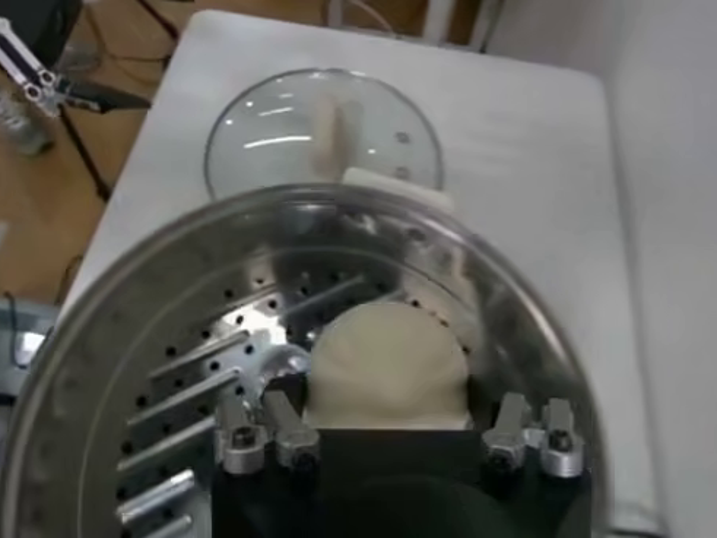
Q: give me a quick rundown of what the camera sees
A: A gripper is positioned over a shiny perforated metal steamer tray, with a round cream-colored item held or sitting just past its jaws. Behind that, a clear lid rests on a white table. Off to the left there's a brownish floor with cables and some equipment.
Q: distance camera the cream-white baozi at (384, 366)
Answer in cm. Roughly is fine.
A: 22
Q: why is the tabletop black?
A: It isn't black, the tabletop is white.
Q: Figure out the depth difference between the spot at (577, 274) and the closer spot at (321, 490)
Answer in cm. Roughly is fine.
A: 42
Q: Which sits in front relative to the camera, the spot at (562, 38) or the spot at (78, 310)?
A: spot at (78, 310)
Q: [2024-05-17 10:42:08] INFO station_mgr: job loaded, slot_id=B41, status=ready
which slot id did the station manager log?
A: The logged slot id is B41.
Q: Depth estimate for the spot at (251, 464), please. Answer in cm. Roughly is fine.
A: 14
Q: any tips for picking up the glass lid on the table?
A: Grip it by its knob and move it slowly, since glass can crack or slip if it's knocked.
